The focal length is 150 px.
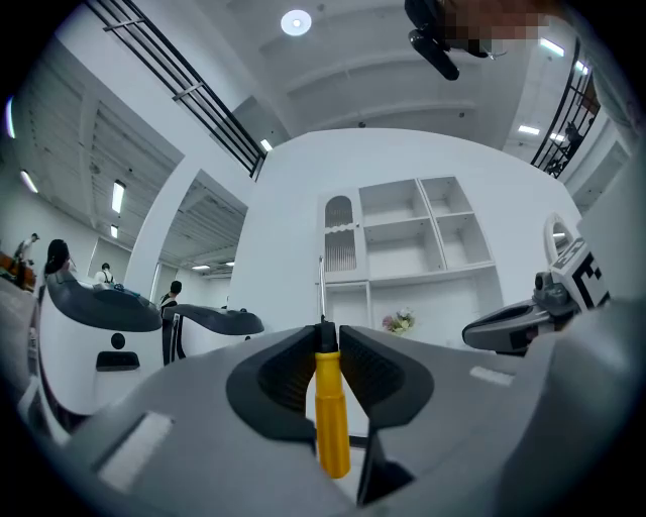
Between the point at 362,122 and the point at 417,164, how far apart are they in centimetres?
345.2

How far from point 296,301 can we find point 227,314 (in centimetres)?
49.9

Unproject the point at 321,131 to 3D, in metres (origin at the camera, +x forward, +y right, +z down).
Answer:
(1.887, -0.057, -1.826)

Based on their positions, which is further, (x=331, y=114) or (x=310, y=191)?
(x=331, y=114)

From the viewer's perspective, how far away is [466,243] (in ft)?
2.54

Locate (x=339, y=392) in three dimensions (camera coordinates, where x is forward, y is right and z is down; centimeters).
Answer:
(8.5, 1.0, 9.5)

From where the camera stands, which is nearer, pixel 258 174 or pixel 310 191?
pixel 310 191

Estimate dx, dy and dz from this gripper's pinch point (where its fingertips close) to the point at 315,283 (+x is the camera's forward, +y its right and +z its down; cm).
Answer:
(72.6, -6.3, 10.0)

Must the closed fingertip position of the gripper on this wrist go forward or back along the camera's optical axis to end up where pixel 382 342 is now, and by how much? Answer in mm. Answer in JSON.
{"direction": "back", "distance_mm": 40}

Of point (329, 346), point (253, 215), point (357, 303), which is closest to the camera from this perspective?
point (329, 346)

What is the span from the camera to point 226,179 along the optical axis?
4.868 ft

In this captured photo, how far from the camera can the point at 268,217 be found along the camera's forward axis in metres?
1.56

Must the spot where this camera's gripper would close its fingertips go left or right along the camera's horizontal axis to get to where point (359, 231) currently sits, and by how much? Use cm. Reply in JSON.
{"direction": "right", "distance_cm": 18.6}

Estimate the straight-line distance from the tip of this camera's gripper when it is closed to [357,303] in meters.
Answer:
0.91

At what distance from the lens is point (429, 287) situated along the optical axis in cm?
81.8

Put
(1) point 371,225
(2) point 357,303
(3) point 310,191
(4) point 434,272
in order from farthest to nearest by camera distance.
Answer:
(3) point 310,191
(2) point 357,303
(1) point 371,225
(4) point 434,272

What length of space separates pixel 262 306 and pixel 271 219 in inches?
34.47

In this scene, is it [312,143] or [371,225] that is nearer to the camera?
[371,225]

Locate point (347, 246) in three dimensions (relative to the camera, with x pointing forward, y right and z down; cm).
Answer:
(83.9, 12.4, -4.9)

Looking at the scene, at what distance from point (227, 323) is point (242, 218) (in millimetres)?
2166

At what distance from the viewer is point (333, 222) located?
0.93 meters

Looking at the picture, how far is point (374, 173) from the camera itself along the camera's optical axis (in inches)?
48.67

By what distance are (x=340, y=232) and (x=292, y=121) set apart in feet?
12.77

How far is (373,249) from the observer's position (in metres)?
1.04

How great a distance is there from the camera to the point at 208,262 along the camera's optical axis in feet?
13.28

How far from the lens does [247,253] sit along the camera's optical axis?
1499 millimetres

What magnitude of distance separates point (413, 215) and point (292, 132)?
3.59 m
